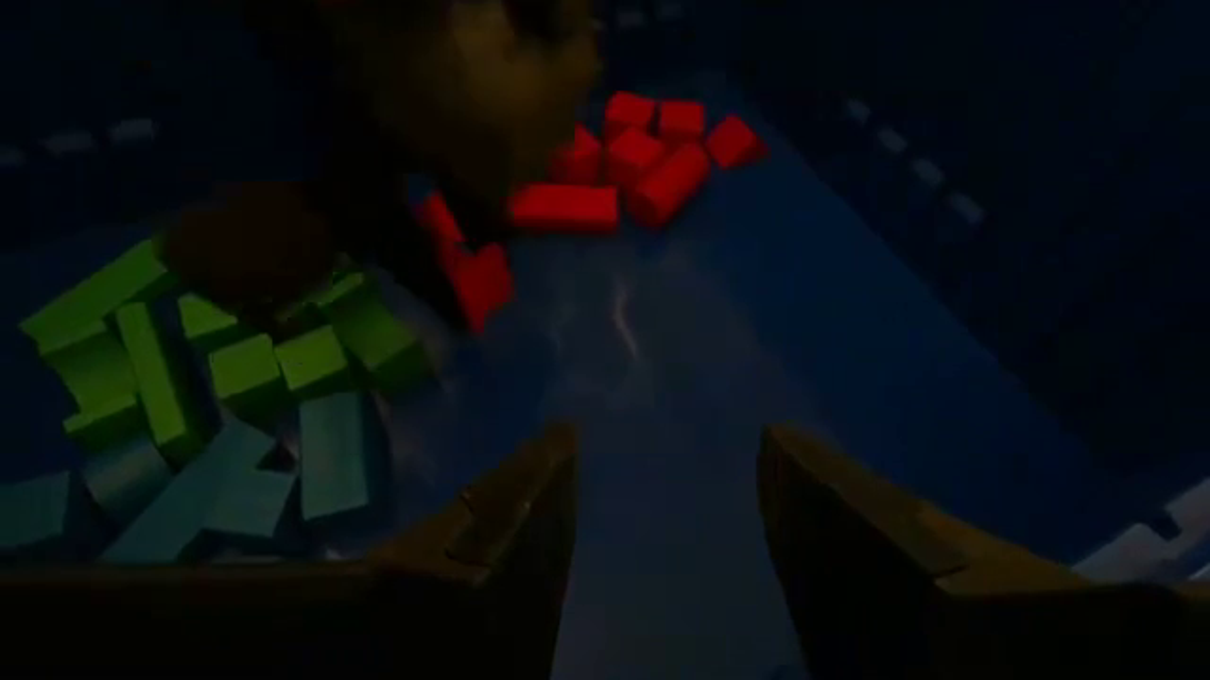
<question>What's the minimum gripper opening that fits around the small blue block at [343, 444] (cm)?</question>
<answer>roughly 3.8 cm</answer>
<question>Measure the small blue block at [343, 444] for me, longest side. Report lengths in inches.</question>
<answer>It's about 2.4 in long.</answer>
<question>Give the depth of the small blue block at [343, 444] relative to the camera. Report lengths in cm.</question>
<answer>28.1 cm, roughly.</answer>
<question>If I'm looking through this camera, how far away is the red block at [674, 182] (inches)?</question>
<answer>Roughly 15.7 in.</answer>
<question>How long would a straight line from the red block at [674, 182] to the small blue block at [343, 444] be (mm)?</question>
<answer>Estimated: 254 mm.</answer>
